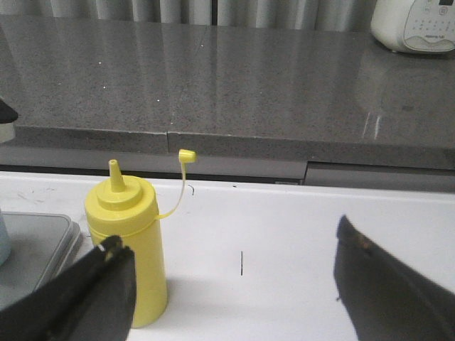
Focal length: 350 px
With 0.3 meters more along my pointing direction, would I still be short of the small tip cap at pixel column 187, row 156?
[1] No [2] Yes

[1]

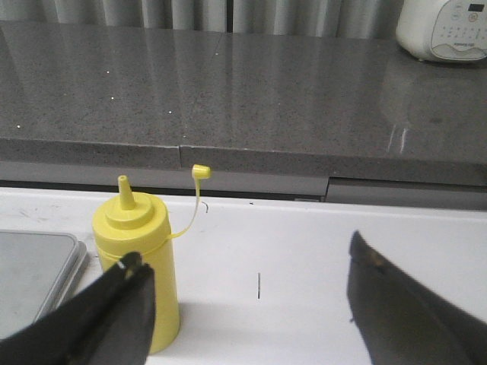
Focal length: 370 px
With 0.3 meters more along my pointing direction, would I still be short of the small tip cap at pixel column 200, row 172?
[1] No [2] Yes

[1]

